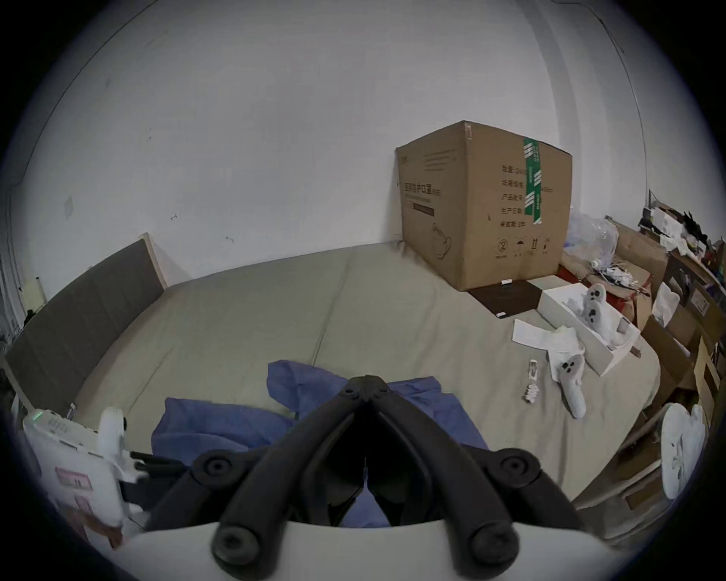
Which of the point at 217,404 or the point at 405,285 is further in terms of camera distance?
the point at 405,285

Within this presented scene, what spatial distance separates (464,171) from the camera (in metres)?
0.464

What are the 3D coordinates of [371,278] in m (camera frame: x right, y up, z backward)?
(0.032, 0.045, -0.751)

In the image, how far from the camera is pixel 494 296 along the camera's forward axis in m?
0.564

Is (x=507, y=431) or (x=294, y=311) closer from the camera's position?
(x=507, y=431)

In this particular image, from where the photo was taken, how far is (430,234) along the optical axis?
2.510 feet

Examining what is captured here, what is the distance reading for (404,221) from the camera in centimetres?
104.8

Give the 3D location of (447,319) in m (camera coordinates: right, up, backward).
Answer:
(0.212, -0.070, -0.506)

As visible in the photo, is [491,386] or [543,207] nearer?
[491,386]

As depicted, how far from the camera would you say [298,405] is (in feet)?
1.016

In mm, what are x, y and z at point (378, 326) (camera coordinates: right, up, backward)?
(38, -86, -511)

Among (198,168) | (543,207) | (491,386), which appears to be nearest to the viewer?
(491,386)

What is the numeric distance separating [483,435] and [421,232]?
765mm

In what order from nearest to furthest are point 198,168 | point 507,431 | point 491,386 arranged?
point 507,431
point 491,386
point 198,168

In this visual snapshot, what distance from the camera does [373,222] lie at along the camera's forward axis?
1071 mm

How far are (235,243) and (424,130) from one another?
1.140m

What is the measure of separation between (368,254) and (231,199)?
0.751 meters

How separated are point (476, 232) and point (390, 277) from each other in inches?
12.88

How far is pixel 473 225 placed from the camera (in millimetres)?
526

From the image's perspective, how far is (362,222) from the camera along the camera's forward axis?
106.2 centimetres

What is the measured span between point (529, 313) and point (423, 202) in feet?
1.809

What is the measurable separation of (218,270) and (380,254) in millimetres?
909

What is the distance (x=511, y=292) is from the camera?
0.575m
